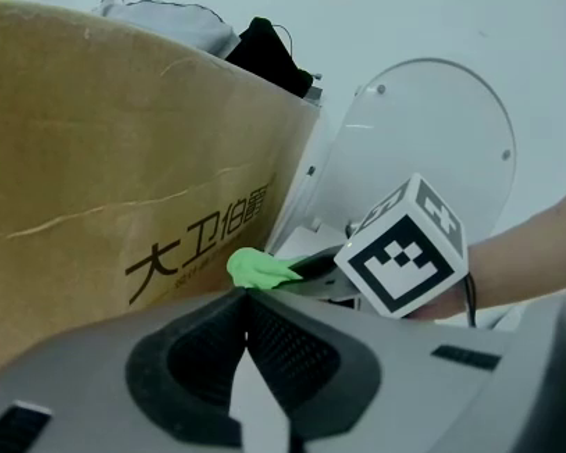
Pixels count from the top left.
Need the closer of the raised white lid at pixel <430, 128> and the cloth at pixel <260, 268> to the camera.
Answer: The cloth.
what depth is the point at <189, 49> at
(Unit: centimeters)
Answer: 10.0 centimeters.
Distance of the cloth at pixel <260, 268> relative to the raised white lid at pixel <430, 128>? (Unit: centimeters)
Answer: 37.6 centimeters.
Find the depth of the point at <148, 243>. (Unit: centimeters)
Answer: 18.8 centimeters.
